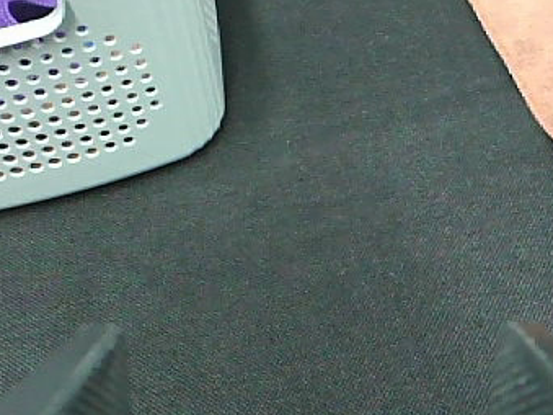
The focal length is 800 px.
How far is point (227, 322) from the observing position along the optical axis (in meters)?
0.403

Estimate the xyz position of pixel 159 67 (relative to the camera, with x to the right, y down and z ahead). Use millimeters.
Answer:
(-60, -72, 412)

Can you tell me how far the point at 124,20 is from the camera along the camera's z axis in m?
0.380

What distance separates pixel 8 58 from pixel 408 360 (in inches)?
9.17

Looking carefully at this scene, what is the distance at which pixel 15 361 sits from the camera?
40.6 centimetres

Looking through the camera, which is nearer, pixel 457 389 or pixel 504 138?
pixel 457 389

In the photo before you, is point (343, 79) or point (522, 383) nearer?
point (522, 383)

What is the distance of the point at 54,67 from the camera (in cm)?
38.9

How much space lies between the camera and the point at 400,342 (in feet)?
1.262

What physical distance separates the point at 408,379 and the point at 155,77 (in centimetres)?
19.6

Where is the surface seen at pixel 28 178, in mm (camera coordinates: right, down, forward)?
(-134, -16, 441)

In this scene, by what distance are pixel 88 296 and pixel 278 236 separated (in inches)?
4.04

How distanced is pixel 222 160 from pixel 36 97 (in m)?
0.114

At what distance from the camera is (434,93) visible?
480 millimetres

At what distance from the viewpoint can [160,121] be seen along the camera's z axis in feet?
1.442

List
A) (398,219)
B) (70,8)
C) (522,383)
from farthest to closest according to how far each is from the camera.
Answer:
(398,219) > (70,8) > (522,383)

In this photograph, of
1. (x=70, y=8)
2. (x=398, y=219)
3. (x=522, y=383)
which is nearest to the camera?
(x=522, y=383)

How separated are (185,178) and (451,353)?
0.180m

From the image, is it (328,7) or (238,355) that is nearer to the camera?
(238,355)

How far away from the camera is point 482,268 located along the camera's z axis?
40.3cm

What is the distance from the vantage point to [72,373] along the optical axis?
0.101m

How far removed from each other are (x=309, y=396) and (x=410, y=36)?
0.250m

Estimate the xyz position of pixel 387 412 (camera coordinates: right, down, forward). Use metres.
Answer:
(0.050, 0.092, 0.365)
